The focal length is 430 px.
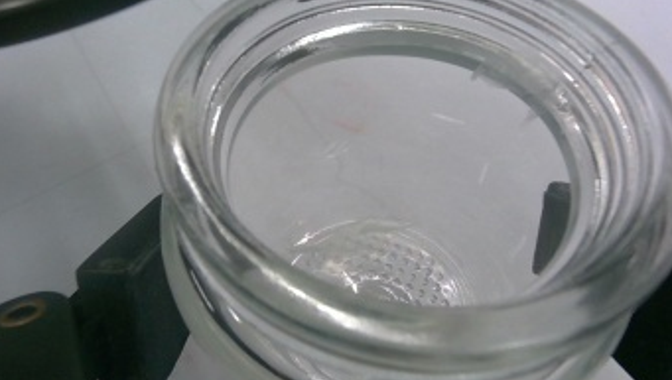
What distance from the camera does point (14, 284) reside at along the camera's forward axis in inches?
8.04

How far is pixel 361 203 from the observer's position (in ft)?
0.644

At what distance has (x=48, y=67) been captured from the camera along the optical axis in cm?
30.7

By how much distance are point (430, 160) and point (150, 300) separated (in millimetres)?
168

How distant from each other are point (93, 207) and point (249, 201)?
9.3 centimetres

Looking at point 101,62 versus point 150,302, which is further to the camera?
point 101,62

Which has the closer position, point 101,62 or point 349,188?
point 349,188

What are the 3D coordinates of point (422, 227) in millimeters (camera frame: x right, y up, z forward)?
(38, -16, 189)

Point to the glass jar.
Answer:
[418,190]

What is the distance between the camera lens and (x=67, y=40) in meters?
0.327

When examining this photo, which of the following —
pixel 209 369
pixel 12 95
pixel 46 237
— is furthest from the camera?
pixel 12 95

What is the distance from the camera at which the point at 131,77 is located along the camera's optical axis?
0.962 feet

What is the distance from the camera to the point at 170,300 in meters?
0.075

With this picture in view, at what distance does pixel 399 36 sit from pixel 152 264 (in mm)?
112

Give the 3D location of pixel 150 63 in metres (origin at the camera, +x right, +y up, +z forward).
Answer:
(-0.130, 0.089, 0.301)

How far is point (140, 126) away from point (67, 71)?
0.309 feet

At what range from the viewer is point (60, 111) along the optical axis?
277 mm

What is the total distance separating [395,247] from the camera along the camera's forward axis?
179 millimetres
